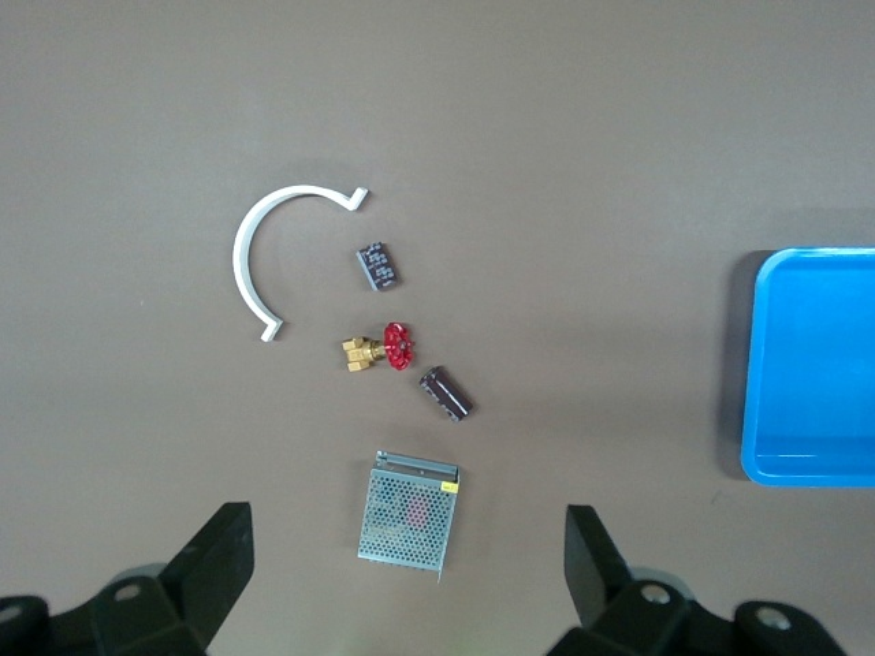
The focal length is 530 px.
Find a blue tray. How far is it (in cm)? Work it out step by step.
Location: (810, 403)
Opposite edges: (808, 249), (808, 485)
Size in pixels = 485 - 249 = 236 px
True size ≈ 26.1 cm
Distance from the camera = focal length × true size / size in pixels = 530 × 26.1 / 236 = 58.6 cm
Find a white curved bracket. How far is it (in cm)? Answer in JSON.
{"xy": [263, 208], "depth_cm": 56.9}
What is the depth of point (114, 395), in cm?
62.2
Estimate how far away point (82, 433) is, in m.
0.63
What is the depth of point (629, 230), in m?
0.58
